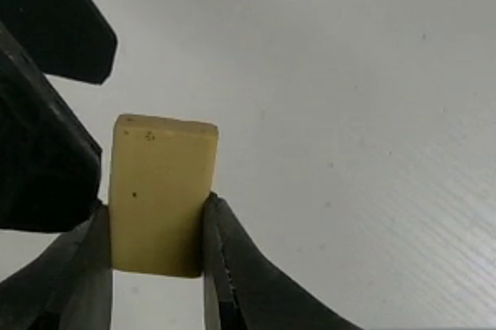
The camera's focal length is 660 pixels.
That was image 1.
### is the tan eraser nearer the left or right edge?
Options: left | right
left

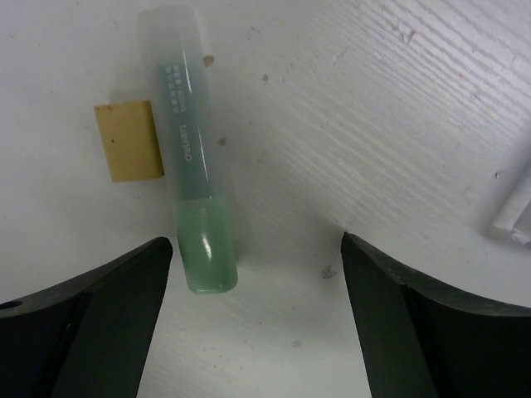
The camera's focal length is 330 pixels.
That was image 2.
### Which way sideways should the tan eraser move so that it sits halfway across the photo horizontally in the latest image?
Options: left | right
right

